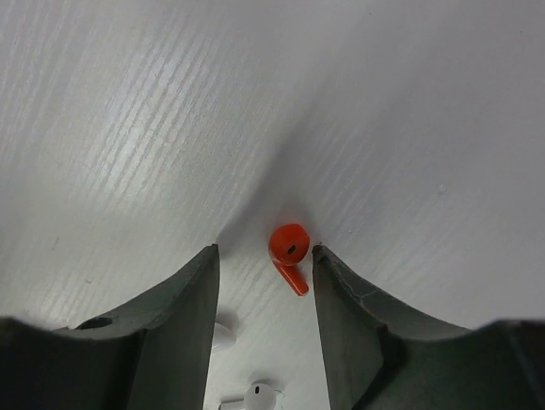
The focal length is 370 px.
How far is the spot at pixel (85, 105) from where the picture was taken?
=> ~13.5cm.
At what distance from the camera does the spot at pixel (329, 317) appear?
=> ~10.3cm.
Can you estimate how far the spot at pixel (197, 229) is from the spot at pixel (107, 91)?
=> ~6.1cm.
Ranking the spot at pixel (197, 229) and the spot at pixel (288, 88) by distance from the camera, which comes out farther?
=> The spot at pixel (197, 229).
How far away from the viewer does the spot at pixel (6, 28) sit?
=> ~12.7cm.
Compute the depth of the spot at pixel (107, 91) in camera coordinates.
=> ~13.3cm.
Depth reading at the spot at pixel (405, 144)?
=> ~13.4cm.
